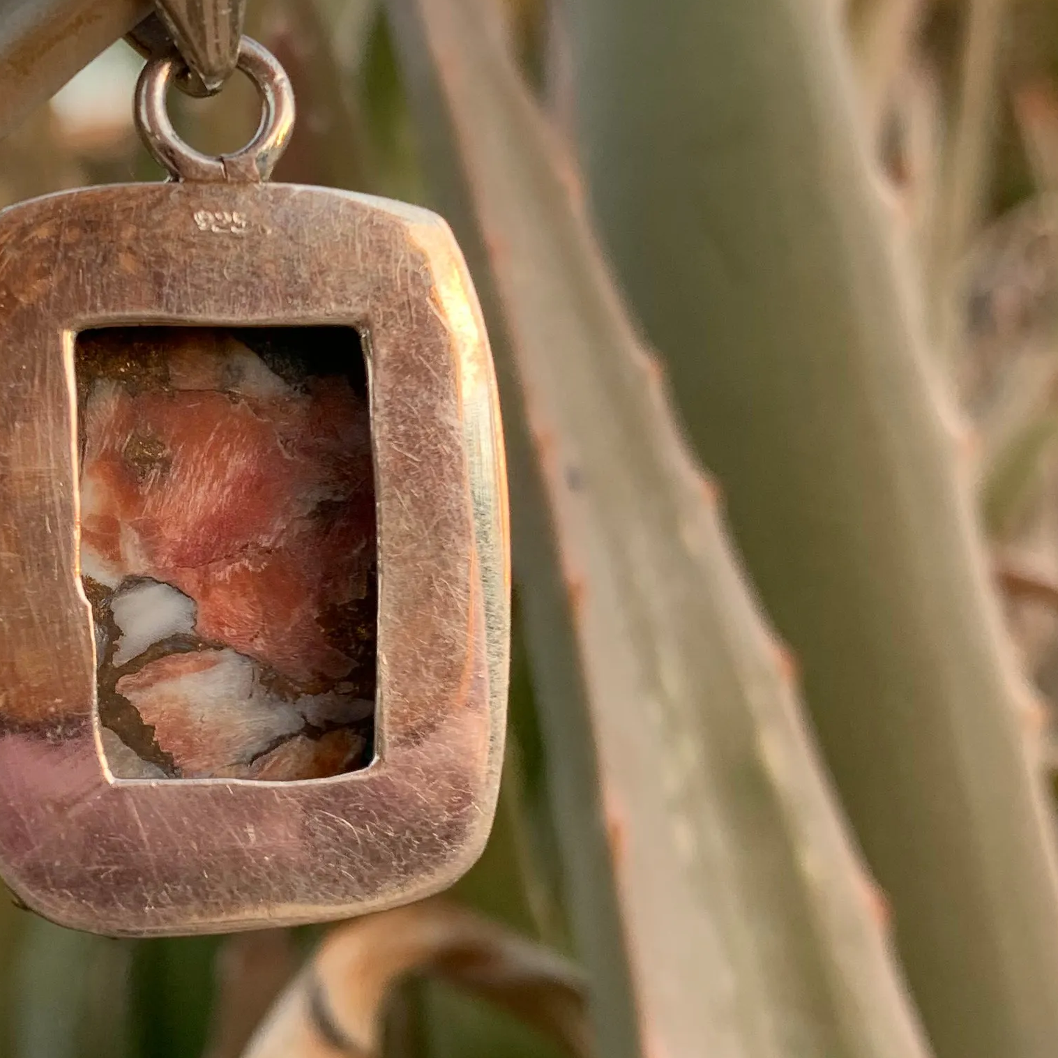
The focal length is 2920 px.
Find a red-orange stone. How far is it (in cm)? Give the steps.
Pixel: (228, 548)
Endpoints: (206, 328), (250, 773)
Size in the image = √((250 - 206)² + (773 - 328)²) = 447 px
True size ≈ 2.0 cm
Depth = focal length · true size / size in the image = 2920 · 2.0 / 447 = 13.1 cm
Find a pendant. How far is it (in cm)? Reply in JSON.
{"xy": [217, 483], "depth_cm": 13.0}
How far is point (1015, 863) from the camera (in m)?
0.170
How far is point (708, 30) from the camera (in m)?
0.175
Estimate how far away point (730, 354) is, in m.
0.175
